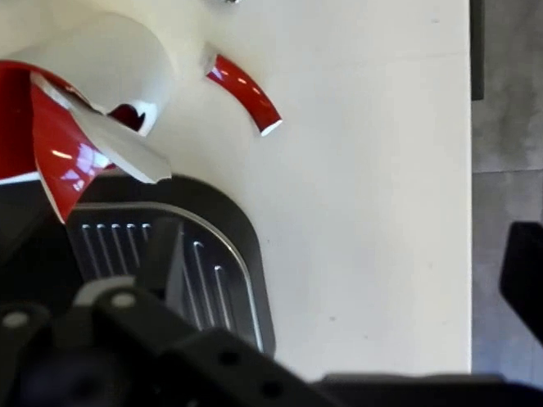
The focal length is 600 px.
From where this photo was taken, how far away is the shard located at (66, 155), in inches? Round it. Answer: 12 inches
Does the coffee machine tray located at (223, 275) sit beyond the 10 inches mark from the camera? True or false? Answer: True
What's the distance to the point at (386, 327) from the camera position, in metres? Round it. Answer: 0.44 metres
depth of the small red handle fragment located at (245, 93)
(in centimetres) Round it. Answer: 35 centimetres
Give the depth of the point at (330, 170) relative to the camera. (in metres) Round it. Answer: 0.38 metres
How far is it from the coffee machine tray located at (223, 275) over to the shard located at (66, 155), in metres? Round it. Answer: 0.13 metres
